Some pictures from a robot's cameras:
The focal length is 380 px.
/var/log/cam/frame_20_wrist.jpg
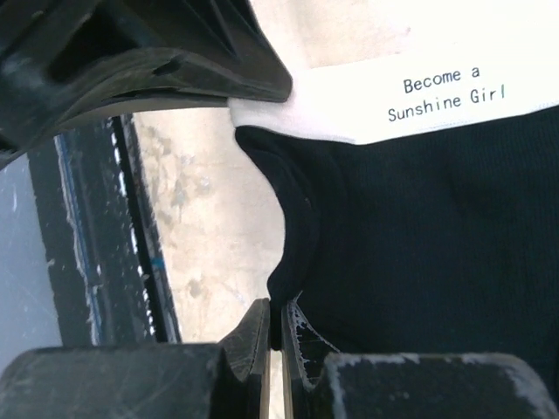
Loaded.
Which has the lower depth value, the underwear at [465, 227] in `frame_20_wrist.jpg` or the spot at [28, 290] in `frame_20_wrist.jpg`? the underwear at [465, 227] in `frame_20_wrist.jpg`
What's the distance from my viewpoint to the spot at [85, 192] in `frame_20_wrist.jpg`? 31.8cm
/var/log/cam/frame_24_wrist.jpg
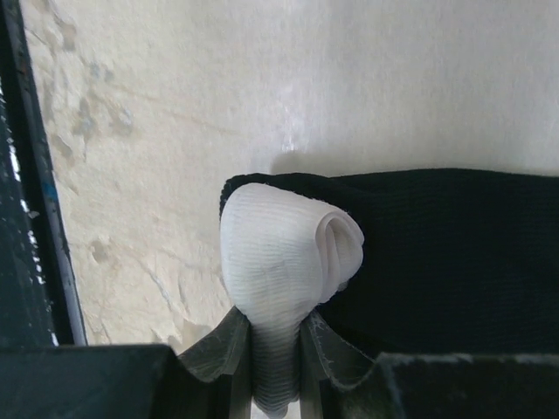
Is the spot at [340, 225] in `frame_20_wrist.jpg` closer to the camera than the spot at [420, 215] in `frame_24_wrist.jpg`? no
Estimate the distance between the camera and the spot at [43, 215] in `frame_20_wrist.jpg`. 34.2cm
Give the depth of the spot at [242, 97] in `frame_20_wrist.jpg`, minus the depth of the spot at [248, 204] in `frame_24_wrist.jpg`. 3.7cm
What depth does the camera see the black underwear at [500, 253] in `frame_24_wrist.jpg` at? 12.3cm
